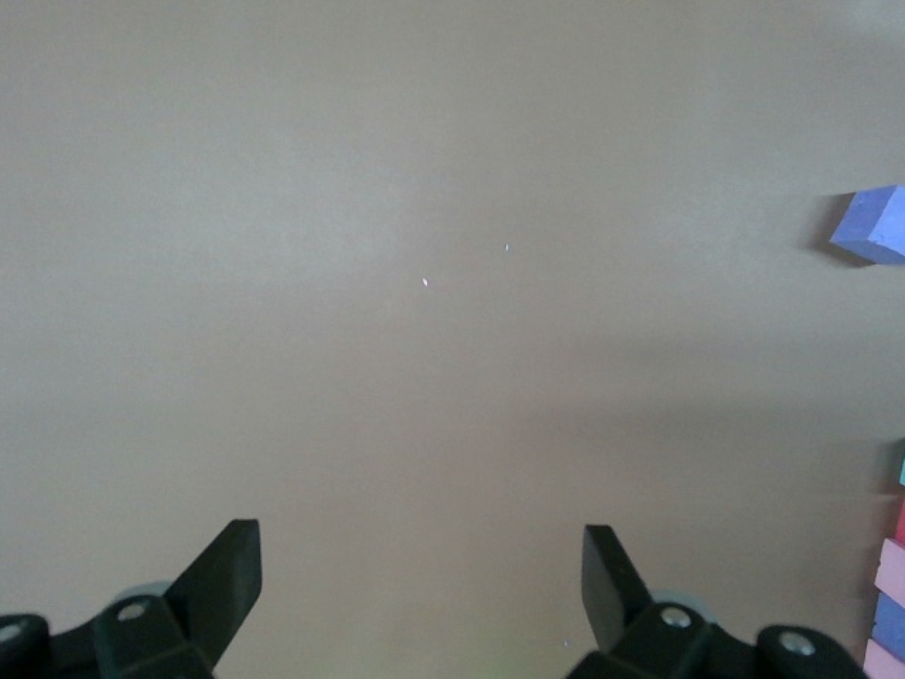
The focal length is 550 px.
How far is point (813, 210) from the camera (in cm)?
60.3
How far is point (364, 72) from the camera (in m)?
0.60
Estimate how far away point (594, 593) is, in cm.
14.3
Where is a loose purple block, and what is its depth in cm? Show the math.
Position in the image: (874, 224)
Opposite edges: (867, 190), (867, 259)
Apparent span = 259 - 190 = 69 px
Actual span ≈ 7.3 cm
Depth = focal length · actual span / apparent span = 550 · 7.3 / 69 = 58.2 cm
